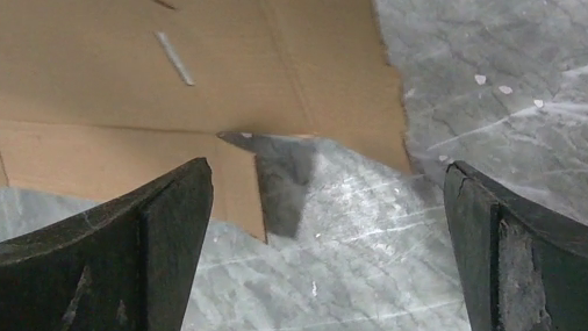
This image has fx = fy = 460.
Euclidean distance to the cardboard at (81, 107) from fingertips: 172 millimetres
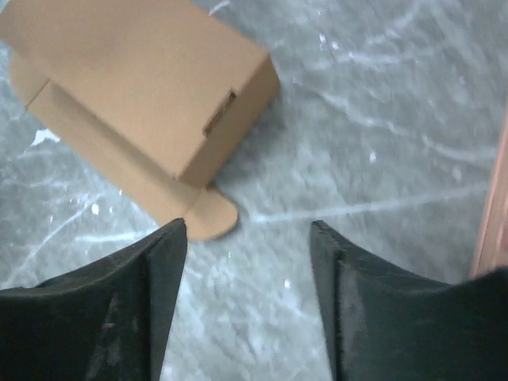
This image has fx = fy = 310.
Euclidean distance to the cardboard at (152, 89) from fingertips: 107 millimetres
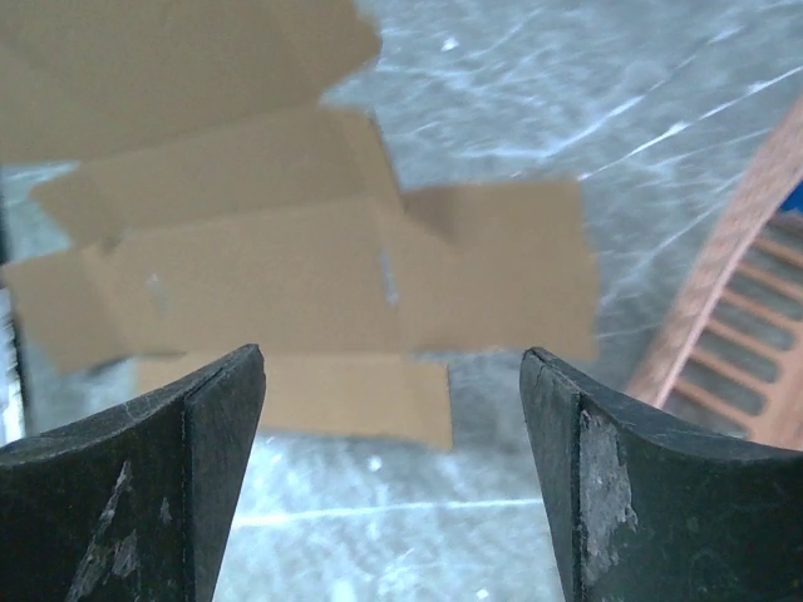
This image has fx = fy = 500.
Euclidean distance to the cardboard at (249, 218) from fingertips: 166 millimetres
